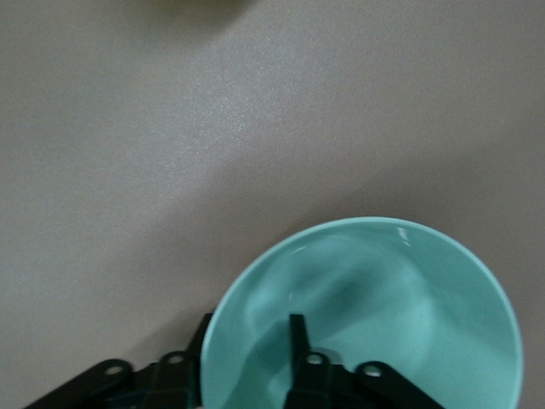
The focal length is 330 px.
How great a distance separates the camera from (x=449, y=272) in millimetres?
134

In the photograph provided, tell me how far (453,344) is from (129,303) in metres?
0.147

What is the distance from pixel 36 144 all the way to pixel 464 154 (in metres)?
0.189

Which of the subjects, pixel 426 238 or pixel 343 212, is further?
pixel 343 212

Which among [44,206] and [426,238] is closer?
[426,238]

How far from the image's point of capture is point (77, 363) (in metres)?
0.157

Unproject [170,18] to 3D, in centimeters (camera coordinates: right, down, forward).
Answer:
(-4.4, -7.9, 13.6)

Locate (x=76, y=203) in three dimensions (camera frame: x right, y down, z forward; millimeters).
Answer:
(-89, -2, 146)

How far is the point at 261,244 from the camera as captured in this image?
5.95 inches

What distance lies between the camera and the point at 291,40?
13.8 centimetres

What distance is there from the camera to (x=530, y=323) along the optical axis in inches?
6.31

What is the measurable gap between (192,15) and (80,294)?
0.438ft

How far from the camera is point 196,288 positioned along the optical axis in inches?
6.02

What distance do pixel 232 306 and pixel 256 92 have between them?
9.2 centimetres

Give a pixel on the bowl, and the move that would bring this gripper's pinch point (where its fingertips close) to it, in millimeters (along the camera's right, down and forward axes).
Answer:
(383, 316), offset (63, -10, -6)

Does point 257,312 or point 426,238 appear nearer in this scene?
point 426,238

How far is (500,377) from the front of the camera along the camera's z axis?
12.4 centimetres

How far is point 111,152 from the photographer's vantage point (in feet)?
0.470
